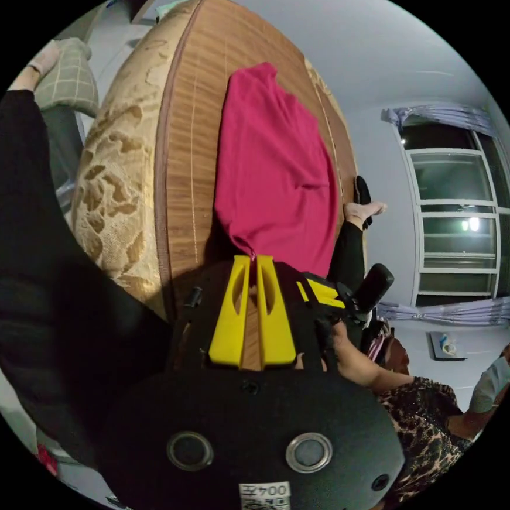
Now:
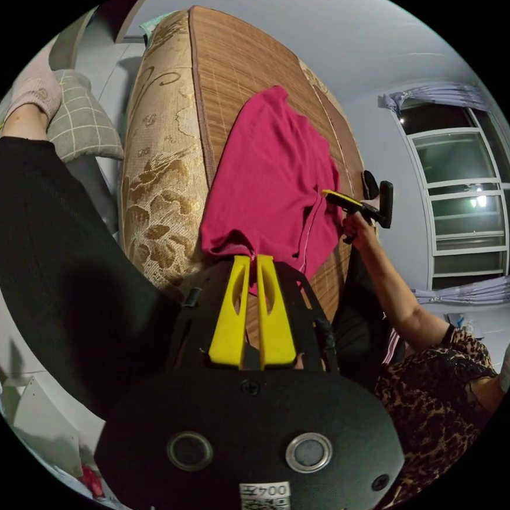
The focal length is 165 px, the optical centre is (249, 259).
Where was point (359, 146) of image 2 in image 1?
[355, 154]
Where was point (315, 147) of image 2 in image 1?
[302, 130]
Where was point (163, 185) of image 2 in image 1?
[112, 127]
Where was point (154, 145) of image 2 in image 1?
[119, 94]
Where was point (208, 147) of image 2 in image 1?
[170, 96]
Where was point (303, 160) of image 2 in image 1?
[283, 134]
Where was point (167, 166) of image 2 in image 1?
[122, 111]
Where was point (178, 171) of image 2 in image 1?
[131, 114]
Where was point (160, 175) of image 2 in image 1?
[113, 118]
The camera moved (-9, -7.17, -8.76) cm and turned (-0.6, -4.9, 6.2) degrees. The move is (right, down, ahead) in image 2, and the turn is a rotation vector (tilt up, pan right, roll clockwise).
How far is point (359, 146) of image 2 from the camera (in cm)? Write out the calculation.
Match in image 1: (355, 154)
Lens distortion: too large to triangulate
Depth by eye ≈ 181.7 cm
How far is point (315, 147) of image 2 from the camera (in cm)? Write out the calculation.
Match in image 1: (302, 130)
Lens distortion: too large to triangulate
Depth by eye ≈ 62.6 cm
